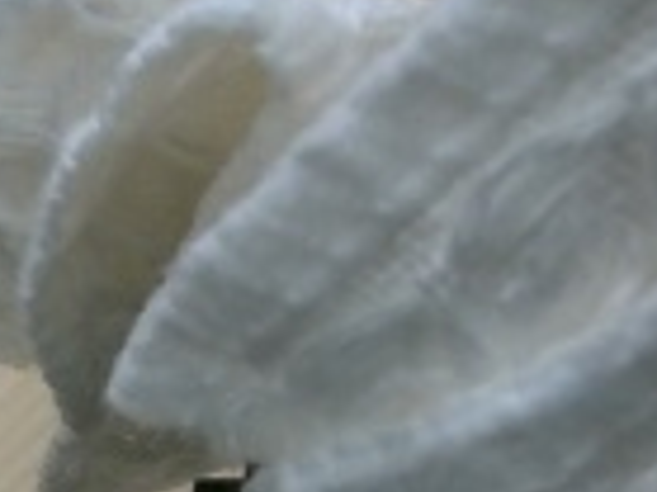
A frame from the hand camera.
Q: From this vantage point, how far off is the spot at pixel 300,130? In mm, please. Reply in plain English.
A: That's 62 millimeters.
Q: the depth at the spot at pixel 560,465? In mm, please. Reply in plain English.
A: I'd estimate 60 millimeters.
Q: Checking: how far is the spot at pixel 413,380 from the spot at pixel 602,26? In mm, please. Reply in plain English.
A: Somewhere around 23 millimeters.
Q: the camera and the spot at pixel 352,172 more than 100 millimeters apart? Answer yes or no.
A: No
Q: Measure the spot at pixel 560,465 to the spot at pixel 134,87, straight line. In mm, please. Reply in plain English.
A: Approximately 36 millimeters.
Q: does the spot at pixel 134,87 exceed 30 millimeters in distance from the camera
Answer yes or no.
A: Yes
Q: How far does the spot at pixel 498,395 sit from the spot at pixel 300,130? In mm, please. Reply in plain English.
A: Just about 19 millimeters.
